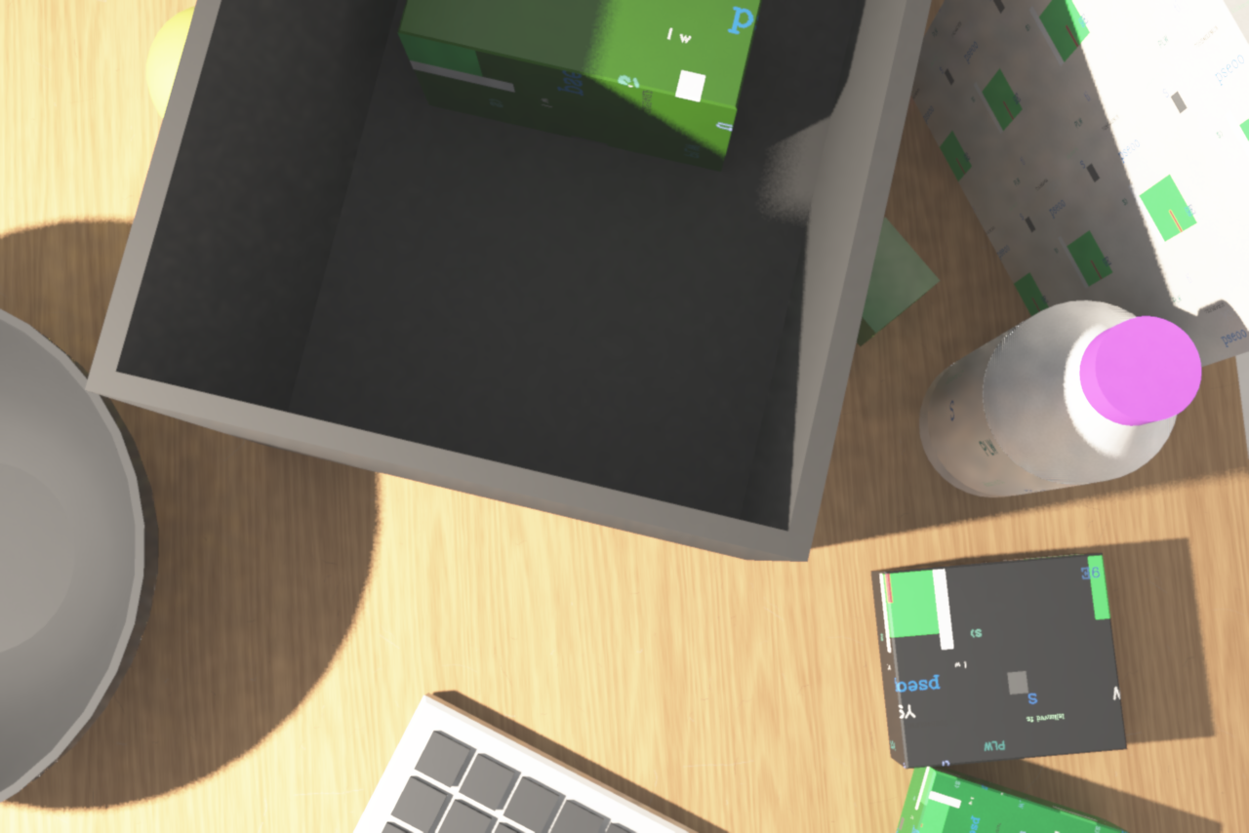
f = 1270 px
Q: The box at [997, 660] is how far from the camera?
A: It's 473 millimetres away.
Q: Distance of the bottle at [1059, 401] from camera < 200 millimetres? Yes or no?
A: No
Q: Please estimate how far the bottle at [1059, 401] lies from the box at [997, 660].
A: approx 132 millimetres
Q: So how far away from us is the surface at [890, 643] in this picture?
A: The depth is 478 millimetres.
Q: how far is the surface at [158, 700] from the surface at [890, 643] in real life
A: ~286 millimetres
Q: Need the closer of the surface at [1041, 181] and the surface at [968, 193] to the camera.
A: The surface at [1041, 181], I think.
